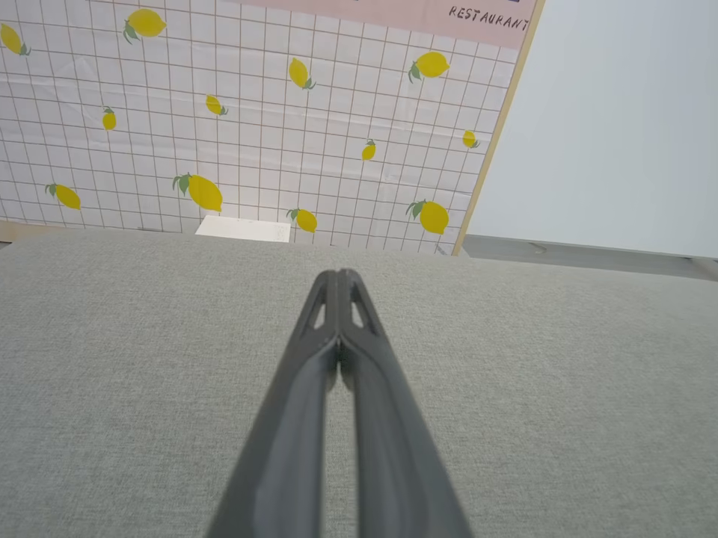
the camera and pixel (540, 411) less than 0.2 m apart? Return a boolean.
False
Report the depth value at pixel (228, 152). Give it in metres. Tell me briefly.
Seen from the camera, pixel (228, 152) lies at a depth of 0.827 m.
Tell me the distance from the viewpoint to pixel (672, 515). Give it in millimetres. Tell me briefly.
Relative to the camera, pixel (672, 515) sits at a depth of 232 mm.
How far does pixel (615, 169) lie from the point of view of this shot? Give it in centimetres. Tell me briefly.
From the lens, pixel (615, 169) is about 116.5 cm away.
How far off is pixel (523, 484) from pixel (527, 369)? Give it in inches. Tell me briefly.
The distance of pixel (527, 369) from pixel (523, 484) is about 4.1 in.
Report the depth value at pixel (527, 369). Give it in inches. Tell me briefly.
The range from the camera to pixel (527, 369) is 12.4 in.
